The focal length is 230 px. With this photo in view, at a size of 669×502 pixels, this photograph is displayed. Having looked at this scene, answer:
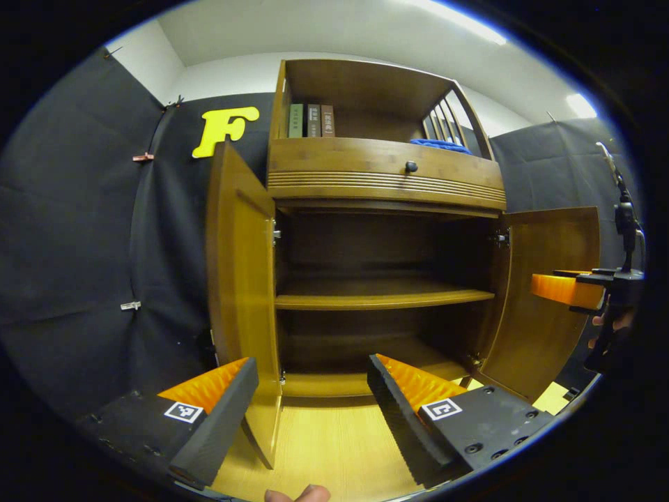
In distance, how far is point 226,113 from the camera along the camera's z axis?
771 mm

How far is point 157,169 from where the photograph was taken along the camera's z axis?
701 millimetres

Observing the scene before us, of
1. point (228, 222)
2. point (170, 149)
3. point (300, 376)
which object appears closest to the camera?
point (228, 222)

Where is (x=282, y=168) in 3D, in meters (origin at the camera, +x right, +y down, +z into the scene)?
(-0.098, -0.185, 0.401)

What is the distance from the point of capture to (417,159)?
1.377ft

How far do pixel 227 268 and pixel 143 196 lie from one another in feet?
3.09

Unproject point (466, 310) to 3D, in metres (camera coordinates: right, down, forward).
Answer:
(0.411, 0.201, 0.577)

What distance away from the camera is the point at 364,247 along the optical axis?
0.78 metres

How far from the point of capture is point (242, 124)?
0.79 m

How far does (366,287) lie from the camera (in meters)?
0.60

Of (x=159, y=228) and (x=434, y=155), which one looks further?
(x=159, y=228)

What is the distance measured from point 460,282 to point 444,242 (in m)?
0.18

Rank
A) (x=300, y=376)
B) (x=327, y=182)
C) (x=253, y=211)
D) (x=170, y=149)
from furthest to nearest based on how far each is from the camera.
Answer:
(x=170, y=149), (x=300, y=376), (x=327, y=182), (x=253, y=211)

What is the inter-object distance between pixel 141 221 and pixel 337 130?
92.3 cm

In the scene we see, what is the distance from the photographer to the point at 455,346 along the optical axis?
0.60 metres

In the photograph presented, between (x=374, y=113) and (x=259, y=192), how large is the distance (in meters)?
0.83

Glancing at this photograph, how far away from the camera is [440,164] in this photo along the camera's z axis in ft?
1.39

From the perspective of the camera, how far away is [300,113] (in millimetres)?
608

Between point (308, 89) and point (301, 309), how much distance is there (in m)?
0.83

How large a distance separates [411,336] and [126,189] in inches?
54.31

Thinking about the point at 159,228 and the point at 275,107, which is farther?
the point at 159,228

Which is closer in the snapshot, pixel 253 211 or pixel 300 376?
pixel 253 211

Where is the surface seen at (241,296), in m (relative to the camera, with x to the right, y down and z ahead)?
(-0.085, 0.048, 0.188)
